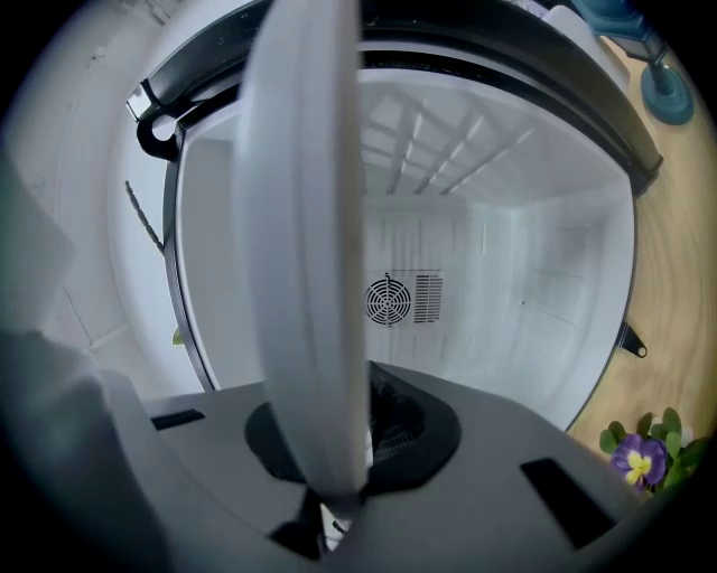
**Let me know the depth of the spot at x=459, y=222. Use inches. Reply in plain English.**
Depth: 10.6 inches.

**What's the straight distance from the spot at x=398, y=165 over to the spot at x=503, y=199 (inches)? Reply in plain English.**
About 8.4 inches, straight-line.

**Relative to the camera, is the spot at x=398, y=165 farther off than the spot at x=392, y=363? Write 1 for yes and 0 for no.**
0

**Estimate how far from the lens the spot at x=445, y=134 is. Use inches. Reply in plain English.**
3.9 inches or so.

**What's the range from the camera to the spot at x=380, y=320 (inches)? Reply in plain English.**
Roughly 12.2 inches.

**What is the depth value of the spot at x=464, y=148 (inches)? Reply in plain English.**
Looks like 4.4 inches.

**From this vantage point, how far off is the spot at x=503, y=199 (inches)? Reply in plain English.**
That's 8.6 inches.

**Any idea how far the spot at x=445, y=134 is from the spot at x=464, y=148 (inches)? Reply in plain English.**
Close to 1.1 inches.

